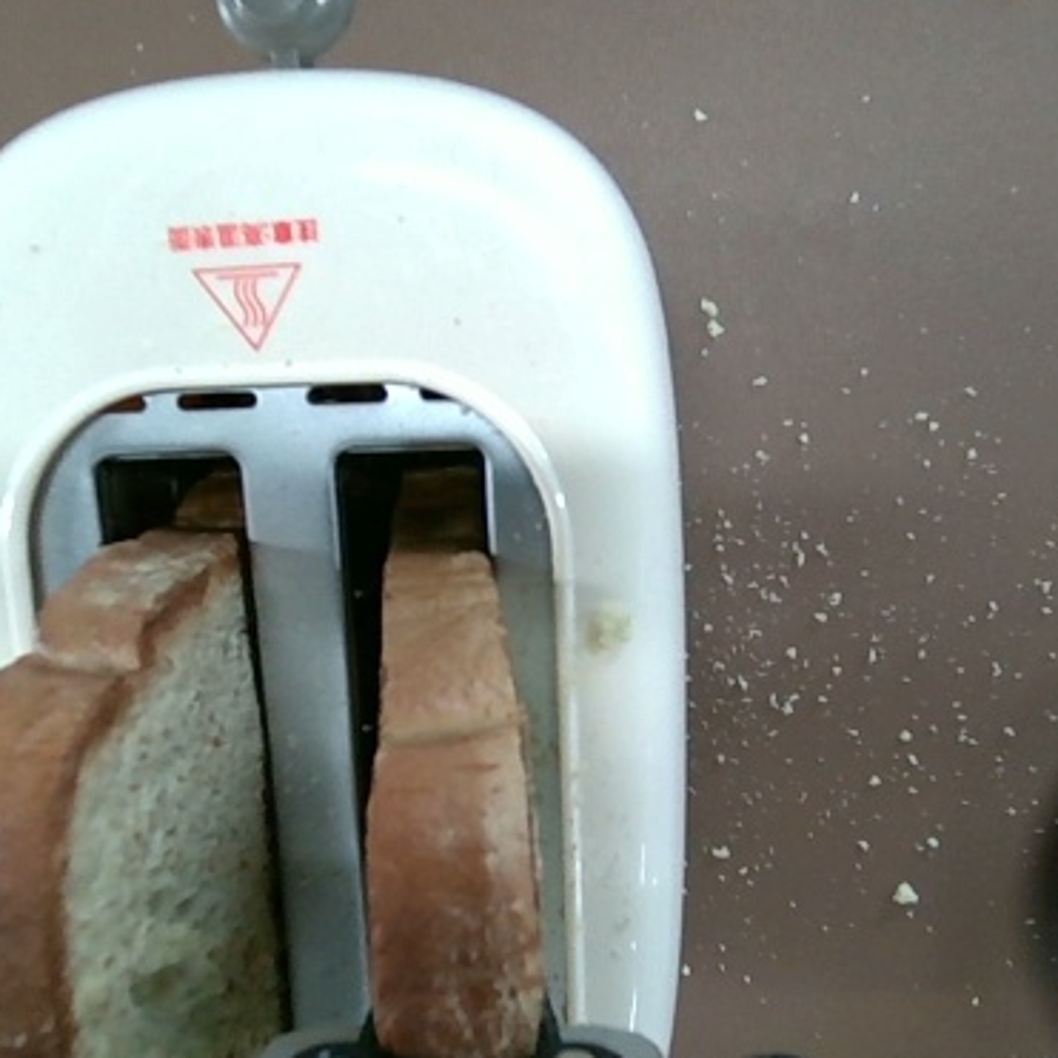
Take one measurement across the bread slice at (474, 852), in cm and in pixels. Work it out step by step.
True span: about 1.8 cm
Endpoints: (368, 858), (534, 850)
Span in the image = sqrt((534 - 368)^2 + (858 - 850)^2) = 166 px
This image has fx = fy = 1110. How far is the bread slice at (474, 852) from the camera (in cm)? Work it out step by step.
Depth = focal length * true span / span in the image = 1110 * 1.8 / 166 = 12.0 cm
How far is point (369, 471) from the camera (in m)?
0.20
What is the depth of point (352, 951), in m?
0.20
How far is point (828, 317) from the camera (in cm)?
32.8
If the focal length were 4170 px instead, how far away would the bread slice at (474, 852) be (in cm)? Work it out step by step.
Depth = focal length * true span / span in the image = 4170 * 1.8 / 166 = 45.2 cm
